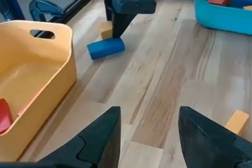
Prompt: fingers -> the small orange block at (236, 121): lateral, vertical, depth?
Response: Right 95 mm, down 63 mm, forward 103 mm.

